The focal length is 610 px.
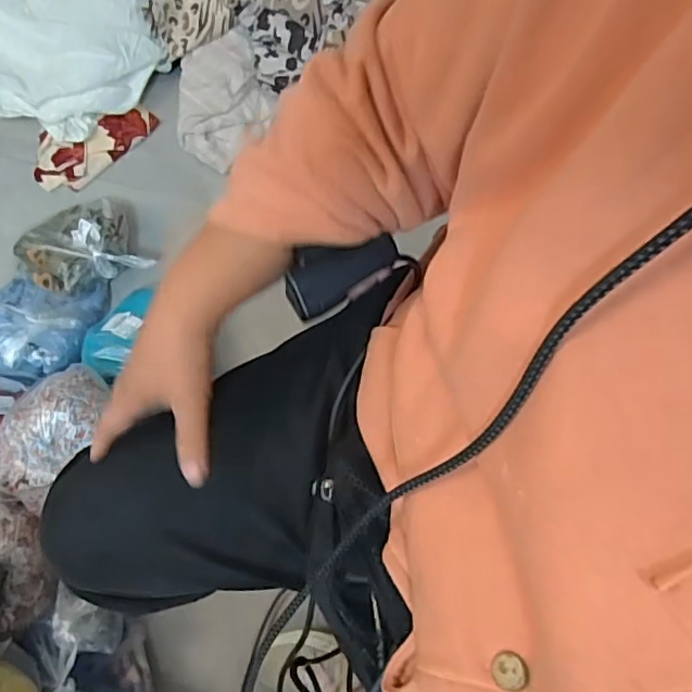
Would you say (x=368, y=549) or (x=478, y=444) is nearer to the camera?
(x=478, y=444)

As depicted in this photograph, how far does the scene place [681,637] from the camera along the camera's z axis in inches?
8.77

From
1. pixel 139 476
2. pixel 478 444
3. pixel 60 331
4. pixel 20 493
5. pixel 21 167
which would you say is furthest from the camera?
pixel 21 167

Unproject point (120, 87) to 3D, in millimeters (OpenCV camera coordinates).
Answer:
(-409, -467, 1044)

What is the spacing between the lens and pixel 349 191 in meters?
0.35

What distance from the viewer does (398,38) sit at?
31.1 centimetres

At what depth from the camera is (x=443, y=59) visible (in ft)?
0.96

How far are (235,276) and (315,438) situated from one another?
0.14m

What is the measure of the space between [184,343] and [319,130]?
15.3cm

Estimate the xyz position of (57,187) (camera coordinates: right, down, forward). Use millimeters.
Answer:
(-514, -284, 1007)

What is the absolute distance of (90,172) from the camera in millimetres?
1030

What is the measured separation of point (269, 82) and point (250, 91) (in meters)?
0.04

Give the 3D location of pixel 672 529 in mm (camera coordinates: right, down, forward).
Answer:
(102, 60, 223)

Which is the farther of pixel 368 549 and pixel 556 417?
pixel 368 549

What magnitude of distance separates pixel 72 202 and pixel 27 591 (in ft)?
2.14

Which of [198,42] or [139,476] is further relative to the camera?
[198,42]

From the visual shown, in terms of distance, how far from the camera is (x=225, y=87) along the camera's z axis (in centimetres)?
108.8

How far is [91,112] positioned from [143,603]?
87.5 centimetres

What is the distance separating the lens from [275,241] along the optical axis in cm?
35.9

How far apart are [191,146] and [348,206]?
830 millimetres

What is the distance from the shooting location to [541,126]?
10.22 inches

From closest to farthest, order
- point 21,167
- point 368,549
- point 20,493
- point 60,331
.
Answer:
1. point 368,549
2. point 20,493
3. point 60,331
4. point 21,167

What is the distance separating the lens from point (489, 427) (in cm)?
26.8
